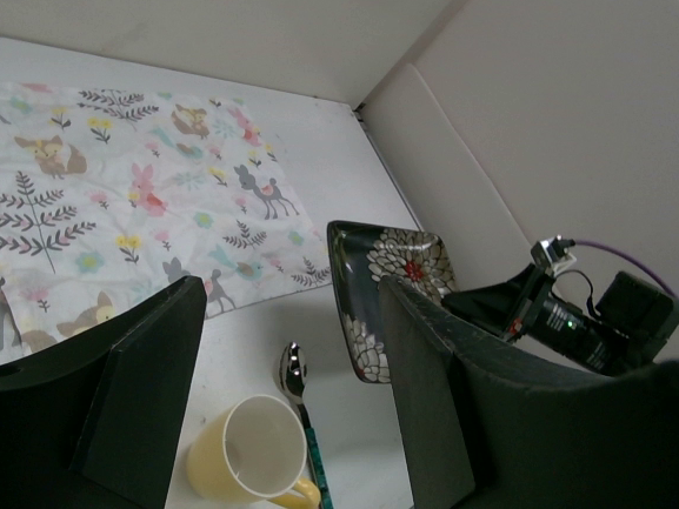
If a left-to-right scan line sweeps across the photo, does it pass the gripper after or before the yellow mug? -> after
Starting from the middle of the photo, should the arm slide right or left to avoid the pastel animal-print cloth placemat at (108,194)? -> right
